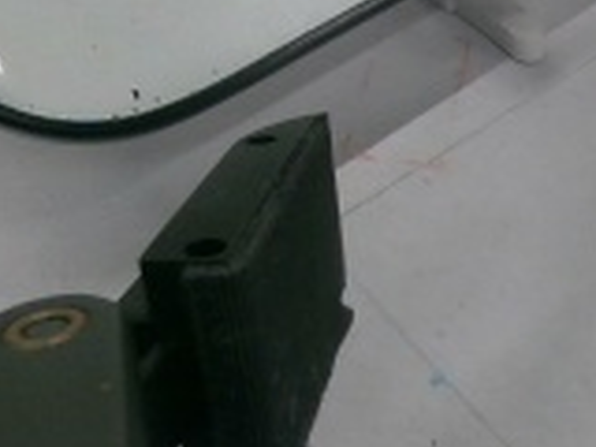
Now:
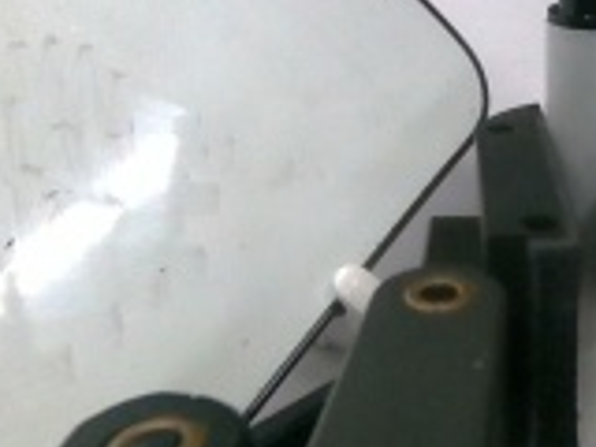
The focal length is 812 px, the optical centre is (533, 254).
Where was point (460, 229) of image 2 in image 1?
on the gripper
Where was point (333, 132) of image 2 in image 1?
out of view
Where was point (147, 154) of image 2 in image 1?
out of view
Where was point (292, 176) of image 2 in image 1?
out of view
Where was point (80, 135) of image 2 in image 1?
out of view
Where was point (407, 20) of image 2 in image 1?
out of view
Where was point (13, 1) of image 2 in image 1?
out of view
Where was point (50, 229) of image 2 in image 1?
out of view
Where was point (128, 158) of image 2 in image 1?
out of view
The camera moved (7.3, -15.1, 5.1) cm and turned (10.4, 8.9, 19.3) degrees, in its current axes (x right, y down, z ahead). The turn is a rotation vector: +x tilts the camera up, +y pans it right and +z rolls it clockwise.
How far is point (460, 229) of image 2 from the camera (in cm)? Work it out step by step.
In image 1: it moves with the camera, so can't triangulate
Depth ≈ 10.3 cm
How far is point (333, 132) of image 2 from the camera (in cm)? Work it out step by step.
In image 1: out of view, so can't triangulate
Depth ≈ 26.1 cm
